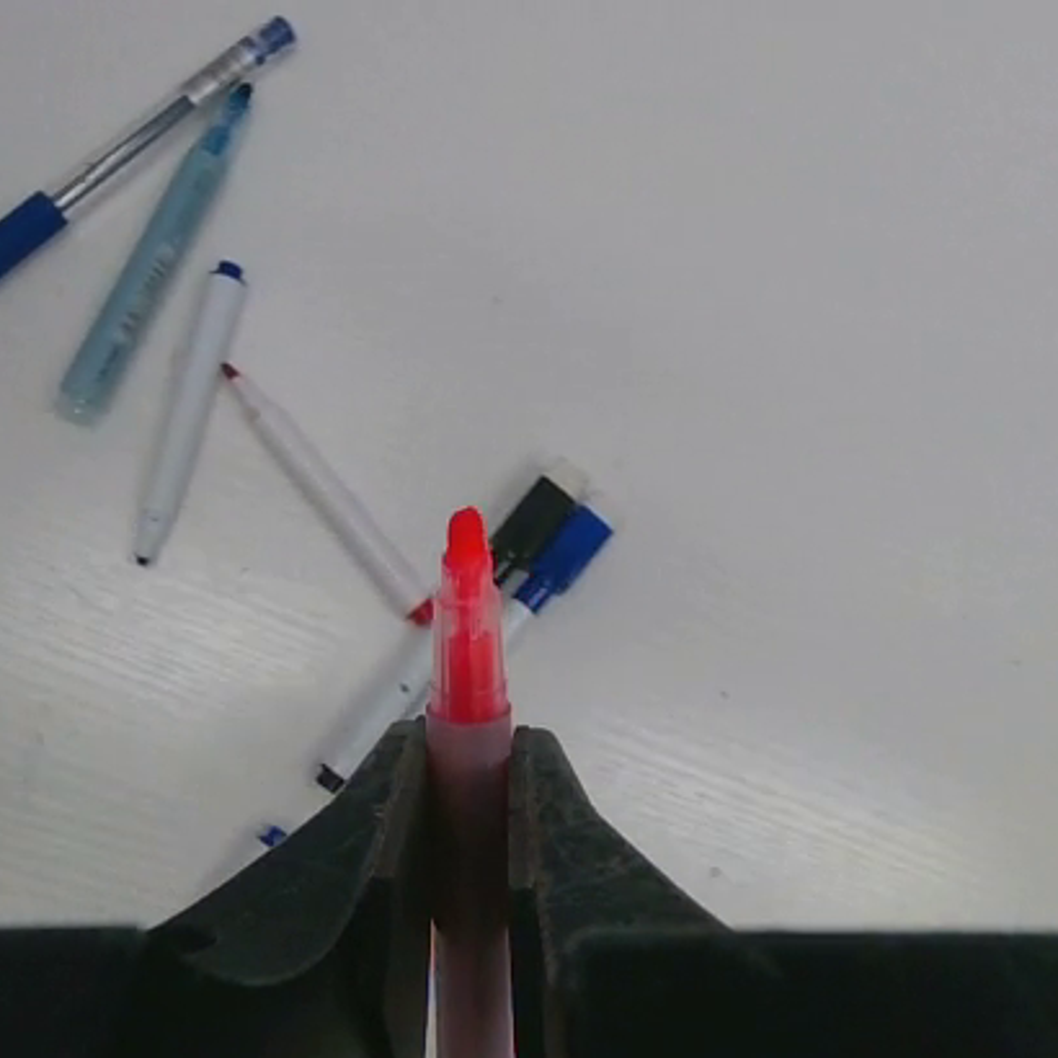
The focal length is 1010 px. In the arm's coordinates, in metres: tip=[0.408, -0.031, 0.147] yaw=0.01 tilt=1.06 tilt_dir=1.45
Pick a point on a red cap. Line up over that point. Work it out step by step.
Red cap: at (470, 690)
Where the gripper would land: (476, 743)
Error right in the image ≈ -0.006 m
Error up in the image ≈ 0.005 m
Image right, in the arm's axes = (cos(yaw), sin(yaw)) = (cos(0.01), sin(0.01)) = (1.000, 0.010)
Image up, in the arm's axes = (-sin(yaw), cos(yaw)) = (-0.010, 1.000)
Move = error right · image right + error up · image up = -0.006 · (1.000, 0.010) + 0.005 · (-0.010, 1.000) = (-0.006, 0.005) m
Goal = tip + move = (0.408, -0.031) + (-0.006, 0.005) = (0.402, -0.026) m
Length of the move = √((-0.006)² + 0.005²) = 0.008 m
Lined up already (within 0.02 m)? 0.008 < 0.02, so yes
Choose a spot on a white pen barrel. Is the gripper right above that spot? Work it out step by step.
White pen barrel: at (292, 450)
Where the gripper would land: (476, 743)
Error right in the image ≈ -0.026 m
Error up in the image ≈ 0.086 m
Image right, in the arm's axes = (cos(yaw), sin(yaw)) = (cos(0.01), sin(0.01)) = (1.000, 0.010)
Image up, in the arm's axes = (-sin(yaw), cos(yaw)) = (-0.010, 1.000)
Move = error right · image right + error up · image up = -0.026 · (1.000, 0.010) + 0.086 · (-0.010, 1.000) = (-0.027, 0.086) m
Goal = tip + move = (0.408, -0.031) + (-0.027, 0.086) = (0.381, 0.055) m
Length of the move = √((-0.027)² + 0.086²) = 0.090 m
Lined up (within 0.02 m)? 0.090 ≥ 0.02, so no
